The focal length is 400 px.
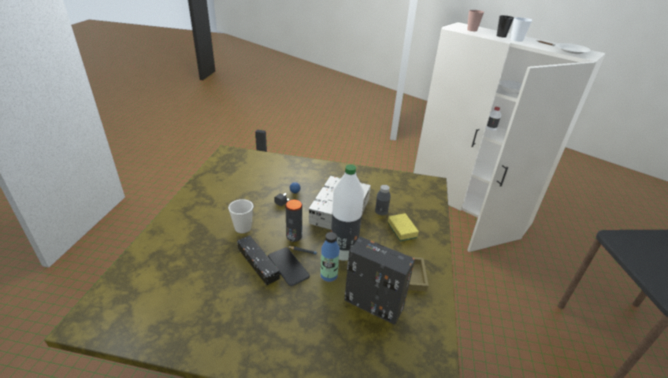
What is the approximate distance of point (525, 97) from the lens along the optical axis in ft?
5.47

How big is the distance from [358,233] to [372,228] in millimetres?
177

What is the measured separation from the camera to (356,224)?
1160mm

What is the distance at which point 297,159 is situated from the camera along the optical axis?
1.71 m

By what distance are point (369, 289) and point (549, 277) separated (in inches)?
57.02

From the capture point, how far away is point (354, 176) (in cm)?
109.3

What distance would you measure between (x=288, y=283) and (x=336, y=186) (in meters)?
0.31

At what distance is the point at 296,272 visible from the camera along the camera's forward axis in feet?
3.83

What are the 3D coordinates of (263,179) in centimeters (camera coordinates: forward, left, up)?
(157.3, 27.8, 3.9)

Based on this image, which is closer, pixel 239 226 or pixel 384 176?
pixel 239 226

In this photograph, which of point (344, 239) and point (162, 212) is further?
point (162, 212)

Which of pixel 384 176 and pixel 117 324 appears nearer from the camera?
pixel 117 324

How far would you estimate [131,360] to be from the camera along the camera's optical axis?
0.93 meters

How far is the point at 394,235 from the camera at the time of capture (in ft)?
4.38

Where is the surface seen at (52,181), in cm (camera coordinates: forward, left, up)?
(187.7, 132.7, 3.5)

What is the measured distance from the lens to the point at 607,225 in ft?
7.94

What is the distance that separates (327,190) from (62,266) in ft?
4.77
